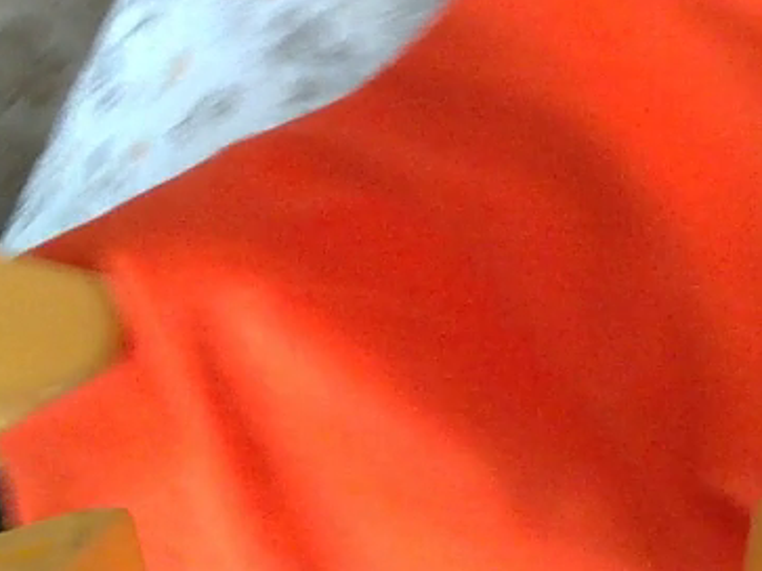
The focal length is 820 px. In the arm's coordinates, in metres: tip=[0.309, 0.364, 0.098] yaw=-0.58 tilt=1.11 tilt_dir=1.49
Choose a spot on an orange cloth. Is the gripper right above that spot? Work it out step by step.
Orange cloth: pixel (712, 221)
Spot straight below the gripper: (731, 568)
Gap right in the image ≈ 0.007 m, ignoring height (the point only appears left of the landing spot because of the viewpoint)
Gap up in the image ≈ 0.064 m
Image right, in the arm's axes = (cos(yaw), sin(yaw)) = (cos(-0.58), sin(-0.58)) = (0.836, -0.548)
Image up, in the arm's axes = (-sin(yaw), cos(yaw)) = (0.548, 0.836)
Move = gap right · image right + gap up · image up = 0.007 · (0.836, -0.548) + 0.064 · (0.548, 0.836) = (0.041, 0.050) m
Goal = tip + move = (0.309, 0.364) + (0.041, 0.050) = (0.350, 0.414) m
Distance to move = √(0.041² + 0.050²) = 0.065 m
Lined up (within 0.02 m)? 0.065 ≥ 0.02, so no
